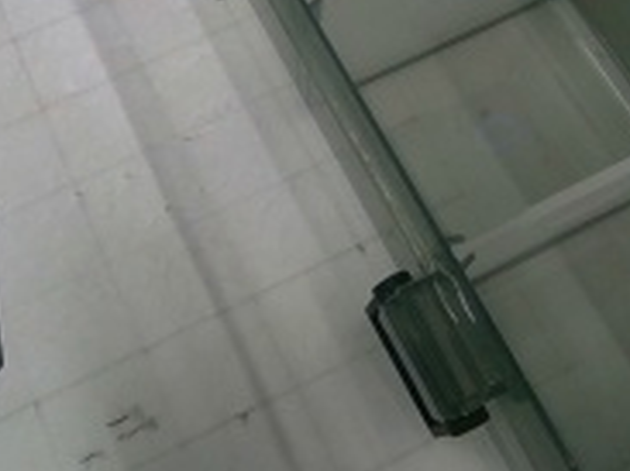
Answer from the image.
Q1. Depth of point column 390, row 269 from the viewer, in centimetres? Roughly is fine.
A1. about 15 cm

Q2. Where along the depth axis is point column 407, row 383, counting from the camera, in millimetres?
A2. about 137 mm

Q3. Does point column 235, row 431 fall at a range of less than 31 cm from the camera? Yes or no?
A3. yes

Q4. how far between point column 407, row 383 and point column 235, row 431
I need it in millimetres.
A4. about 34 mm

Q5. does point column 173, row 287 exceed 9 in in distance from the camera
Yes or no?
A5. no

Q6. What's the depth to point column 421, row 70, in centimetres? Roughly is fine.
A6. about 16 cm

